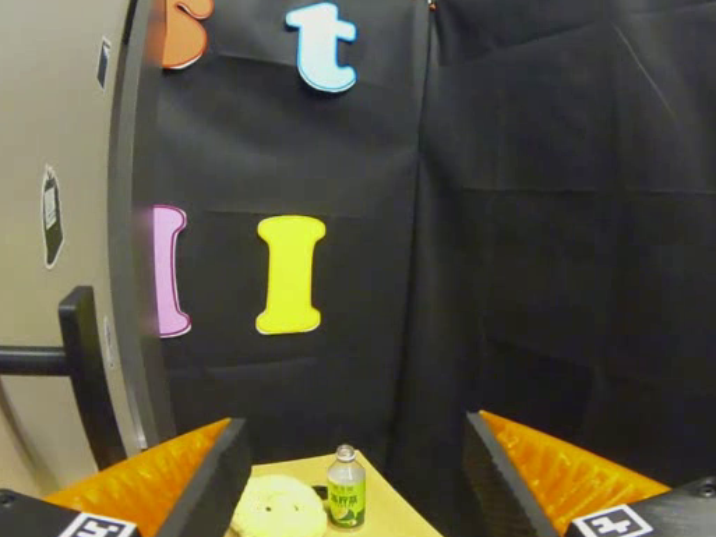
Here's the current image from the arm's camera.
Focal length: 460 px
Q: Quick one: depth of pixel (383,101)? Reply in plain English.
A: The distance from the camera to pixel (383,101) is 109 centimetres.
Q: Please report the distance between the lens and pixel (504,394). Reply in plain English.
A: In this image, the depth of pixel (504,394) is roughly 90 centimetres.
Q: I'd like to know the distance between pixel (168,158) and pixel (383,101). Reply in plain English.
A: The distance of pixel (168,158) from pixel (383,101) is about 56 centimetres.
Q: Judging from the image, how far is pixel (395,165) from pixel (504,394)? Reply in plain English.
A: The direct distance between pixel (395,165) and pixel (504,394) works out to 68 centimetres.
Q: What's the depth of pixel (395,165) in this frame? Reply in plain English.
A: From the viewpoint of this photo, pixel (395,165) is 112 centimetres away.
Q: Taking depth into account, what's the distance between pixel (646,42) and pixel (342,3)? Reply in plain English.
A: The actual distance between pixel (646,42) and pixel (342,3) is close to 78 centimetres.
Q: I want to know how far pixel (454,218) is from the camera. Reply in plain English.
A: In camera coordinates, pixel (454,218) has a depth of 105 centimetres.
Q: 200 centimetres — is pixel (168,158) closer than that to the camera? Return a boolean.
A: True
